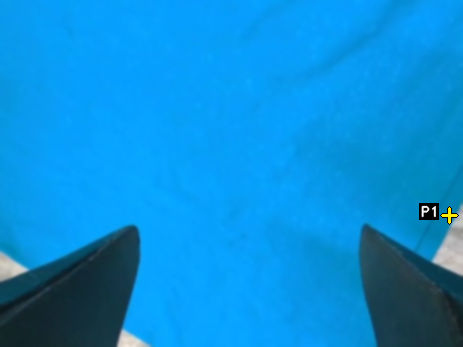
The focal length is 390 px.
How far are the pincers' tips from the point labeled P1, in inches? 6.0 in
